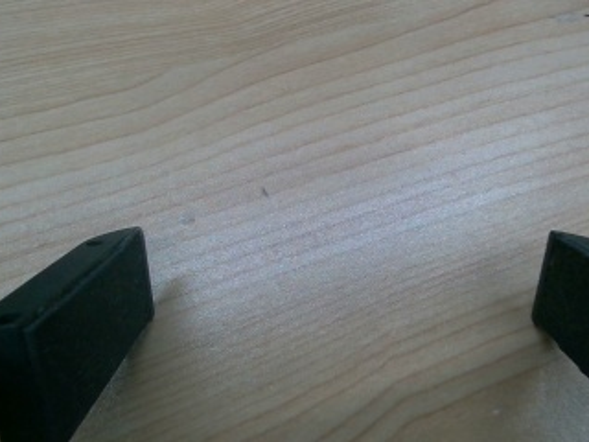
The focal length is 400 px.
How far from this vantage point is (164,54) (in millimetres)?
137

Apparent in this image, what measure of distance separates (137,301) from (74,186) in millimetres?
53

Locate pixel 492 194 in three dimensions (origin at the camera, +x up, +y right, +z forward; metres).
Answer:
(0.008, 0.056, 0.112)

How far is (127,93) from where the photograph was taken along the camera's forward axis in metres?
0.129

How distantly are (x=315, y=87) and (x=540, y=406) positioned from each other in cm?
10.7

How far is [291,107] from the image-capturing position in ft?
0.414

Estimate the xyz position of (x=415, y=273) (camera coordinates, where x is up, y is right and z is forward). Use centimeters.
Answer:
(-1.4, 3.1, 10.3)

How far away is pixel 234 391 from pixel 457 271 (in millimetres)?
63

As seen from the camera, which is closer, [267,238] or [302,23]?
[267,238]

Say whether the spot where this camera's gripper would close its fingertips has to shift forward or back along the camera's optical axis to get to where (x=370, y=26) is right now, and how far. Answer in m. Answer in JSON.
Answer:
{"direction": "forward", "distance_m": 0.030}

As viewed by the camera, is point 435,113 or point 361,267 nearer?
point 361,267

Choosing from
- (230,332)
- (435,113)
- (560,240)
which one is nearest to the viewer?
(560,240)

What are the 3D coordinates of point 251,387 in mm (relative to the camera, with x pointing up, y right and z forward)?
(-38, -10, 92)

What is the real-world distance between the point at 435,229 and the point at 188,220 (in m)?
0.067

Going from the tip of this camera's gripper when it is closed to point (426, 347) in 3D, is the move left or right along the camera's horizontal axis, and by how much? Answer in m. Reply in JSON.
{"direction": "right", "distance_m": 0.019}

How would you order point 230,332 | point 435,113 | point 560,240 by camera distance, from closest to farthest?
point 560,240, point 230,332, point 435,113

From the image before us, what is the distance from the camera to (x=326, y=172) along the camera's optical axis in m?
0.116

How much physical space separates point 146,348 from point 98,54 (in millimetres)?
102

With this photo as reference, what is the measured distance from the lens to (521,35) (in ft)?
0.458

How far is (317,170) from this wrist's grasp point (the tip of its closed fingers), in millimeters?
22

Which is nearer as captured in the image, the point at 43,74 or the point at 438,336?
the point at 438,336

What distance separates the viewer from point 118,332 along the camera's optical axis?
0.073m

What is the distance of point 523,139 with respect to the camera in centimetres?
12.0

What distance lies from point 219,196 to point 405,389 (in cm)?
6.9

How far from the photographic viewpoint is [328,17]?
0.473ft

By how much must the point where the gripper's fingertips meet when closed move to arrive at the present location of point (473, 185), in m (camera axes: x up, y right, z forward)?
(0.017, 0.039, 0.001)

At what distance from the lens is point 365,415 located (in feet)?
0.293
